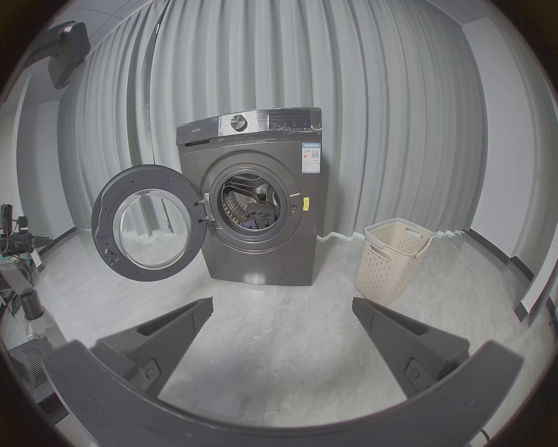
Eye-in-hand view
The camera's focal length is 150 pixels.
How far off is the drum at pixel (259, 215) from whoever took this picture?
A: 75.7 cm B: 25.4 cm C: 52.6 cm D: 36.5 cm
A

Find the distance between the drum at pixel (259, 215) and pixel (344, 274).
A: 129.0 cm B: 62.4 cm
B

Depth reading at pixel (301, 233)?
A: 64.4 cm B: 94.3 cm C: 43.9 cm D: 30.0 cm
A

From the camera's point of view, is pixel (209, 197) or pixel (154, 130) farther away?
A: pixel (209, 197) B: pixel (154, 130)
B

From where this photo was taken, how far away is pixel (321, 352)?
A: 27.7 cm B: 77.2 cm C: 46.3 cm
C

